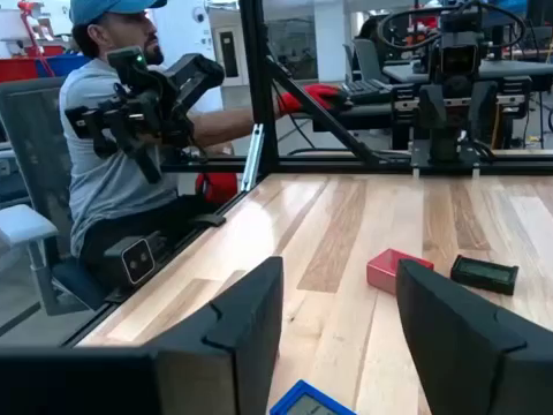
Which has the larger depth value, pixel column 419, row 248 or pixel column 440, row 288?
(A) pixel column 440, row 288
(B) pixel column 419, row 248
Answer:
(B)
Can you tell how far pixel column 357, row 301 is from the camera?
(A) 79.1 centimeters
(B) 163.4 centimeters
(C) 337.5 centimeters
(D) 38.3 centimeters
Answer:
(D)
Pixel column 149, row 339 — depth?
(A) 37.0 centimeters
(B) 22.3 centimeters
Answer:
(A)
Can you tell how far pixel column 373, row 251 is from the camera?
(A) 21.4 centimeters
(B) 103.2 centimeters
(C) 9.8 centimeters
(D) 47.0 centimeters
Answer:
(D)
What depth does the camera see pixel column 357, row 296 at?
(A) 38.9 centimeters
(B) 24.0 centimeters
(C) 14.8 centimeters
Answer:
(A)
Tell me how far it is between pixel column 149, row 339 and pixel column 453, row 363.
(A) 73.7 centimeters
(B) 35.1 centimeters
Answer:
(B)
